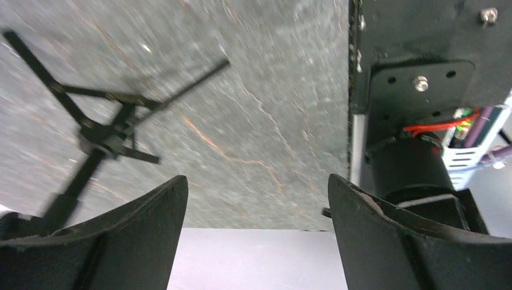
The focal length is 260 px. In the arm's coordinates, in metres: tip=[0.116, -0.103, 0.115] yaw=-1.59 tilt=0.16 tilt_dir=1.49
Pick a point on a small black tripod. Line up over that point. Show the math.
Small black tripod: pixel (102, 138)
Spot straight below the gripper: (276, 70)
Gap right in the image: about -0.129 m
Gap up in the image: about -0.027 m
Image right, in the arm's axes = (cos(yaw), sin(yaw)) = (cos(-1.59), sin(-1.59)) = (-0.019, -1.000)
Image up, in the arm's axes = (-sin(yaw), cos(yaw)) = (1.000, -0.019)
Move = gap right * image right + gap up * image up = -0.129 * (-0.019, -1.000) + (-0.027) * (1.000, -0.019) = (-0.025, 0.130) m
Target = tip + move = (0.116, -0.103) + (-0.025, 0.130) = (0.091, 0.027) m
Length of the move = sqrt((-0.025)^2 + 0.130^2) = 0.132 m
Already lined up (within 0.02 m)? 0.132 >= 0.02, so no
